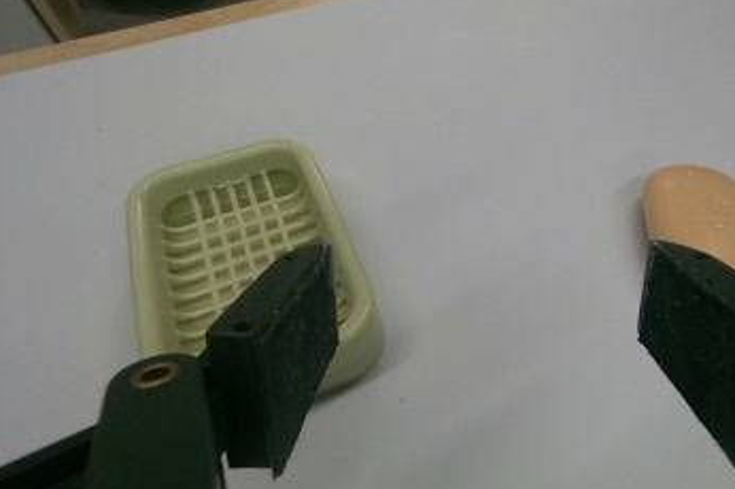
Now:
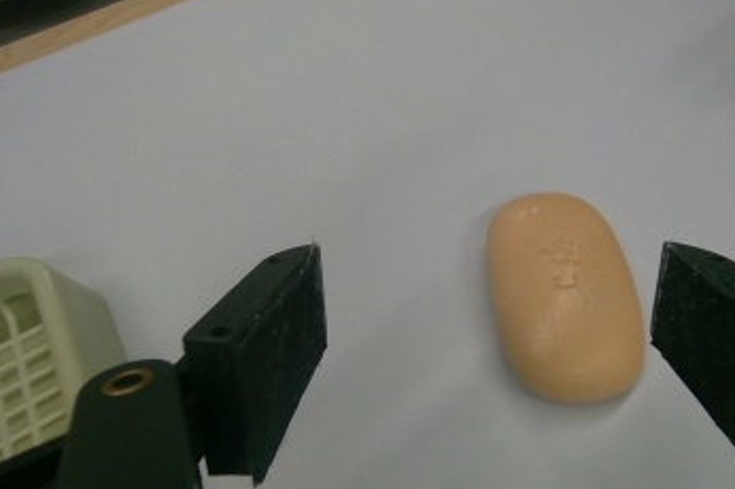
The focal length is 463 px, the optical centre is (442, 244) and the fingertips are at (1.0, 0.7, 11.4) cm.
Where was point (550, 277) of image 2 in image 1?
[705, 220]
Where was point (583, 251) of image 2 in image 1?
[731, 207]
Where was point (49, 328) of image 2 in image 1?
[316, 189]
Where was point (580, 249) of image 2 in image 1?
[729, 205]
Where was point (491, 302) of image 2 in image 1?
[647, 241]
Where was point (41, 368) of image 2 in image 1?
[296, 223]
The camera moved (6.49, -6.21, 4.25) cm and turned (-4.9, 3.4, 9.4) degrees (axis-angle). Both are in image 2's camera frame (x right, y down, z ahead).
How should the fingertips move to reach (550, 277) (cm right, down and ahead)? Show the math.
Match in image 1: (705, 220)
Lens distortion: small
Corrected for the turn = (705, 220) rotated by (4.9, -3.4, -9.4) degrees = (662, 142)
Shift in y = 142 − 277 = -135 px
Pixels from centre = 142 − 244 = -102 px
Depth = (focal length × move down − pixels from centre × move ahead) ÷ shift = (463 × (-6.21) − (-102) × 4.25) ÷ (-135) = (-2875.23 − (-433.5)) ÷ (-135) = -2441.73 ÷ (-135) = 18.1 cm
Right of the camera = (x − centre x) × depth ÷ focal length = (550 − 442) × 18.1 ÷ 463 = 4.2 cm
Down from the camera = (y − centre y) × depth ÷ focal length = (277 − 244) × 18.1 ÷ 463 = 1.3 cm
Offset = (right, down, depth) − fingertips = (4.2, 1.3, 18.1) − (1.0, 0.7, 11.4) = (3.2, 0.6, 6.7) cm
Between the fingers? no
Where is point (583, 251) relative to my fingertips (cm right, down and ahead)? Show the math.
Match in image 1: (731, 207)
Lens distortion: small
Corrected for the turn = (731, 207) rotated by (4.9, -3.4, -9.4) degrees = (685, 125)
Shift in y = 125 − 251 = -126 px
Pixels from centre = 125 − 244 = -119 px
Depth = (focal length × move down − pixels from centre × move ahead) ÷ shift = (463 × (-6.21) − (-119) × 4.25) ÷ (-126) = (-2875.23 − (-505.75)) ÷ (-126) = -2369.48 ÷ (-126) = 18.8 cm
Right of the camera = (x − centre x) × depth ÷ focal length = (583 − 442) × 18.8 ÷ 463 = 5.7 cm
Down from the camera = (y − centre y) × depth ÷ focal length = (251 − 244) × 18.8 ÷ 463 = 0.3 cm
Offset = (right, down, depth) − fingertips = (5.7, 0.3, 18.8) − (1.0, 0.7, 11.4) = (4.7, -0.4, 7.4) cm
Between the fingers? no
